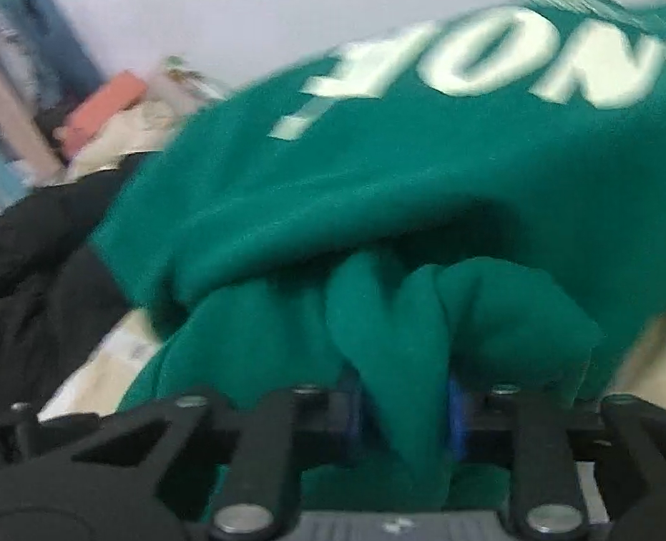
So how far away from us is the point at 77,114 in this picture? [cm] 180.7 centimetres
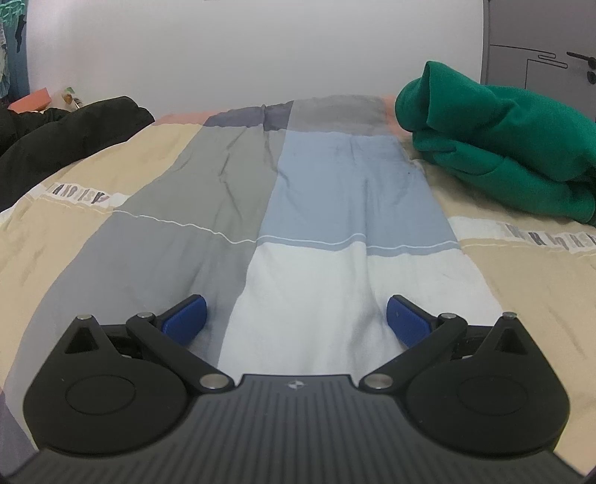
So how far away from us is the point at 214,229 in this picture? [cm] 20.8 centimetres
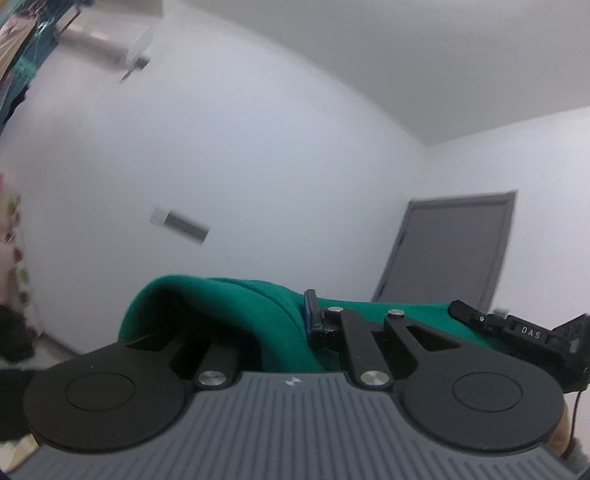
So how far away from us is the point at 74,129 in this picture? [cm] 126.4 centimetres
